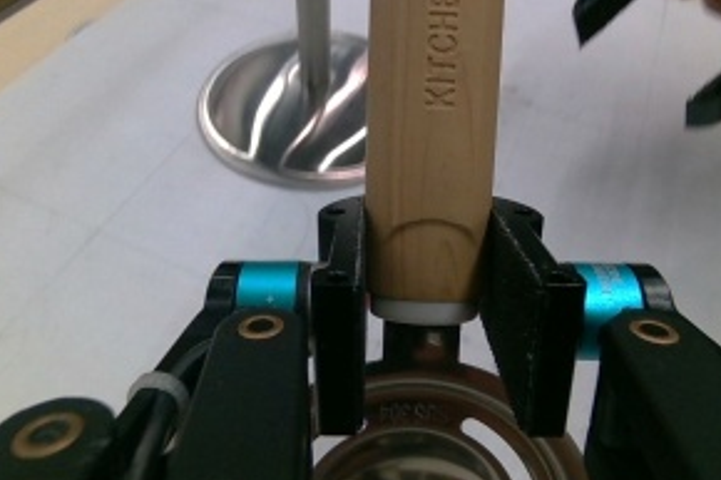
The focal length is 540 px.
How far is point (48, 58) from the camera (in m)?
0.360
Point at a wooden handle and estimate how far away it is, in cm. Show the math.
Position in the image: (428, 105)
Edges: (367, 117), (497, 123)
Size in pixels = √((497 - 367)² + (123 - 117)²) = 130 px
Real size ≈ 2.0 cm
Depth = focal length · real size / size in pixels = 540 · 2.0 / 130 = 8.3 cm
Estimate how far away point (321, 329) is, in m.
0.070
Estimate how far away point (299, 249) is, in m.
0.278
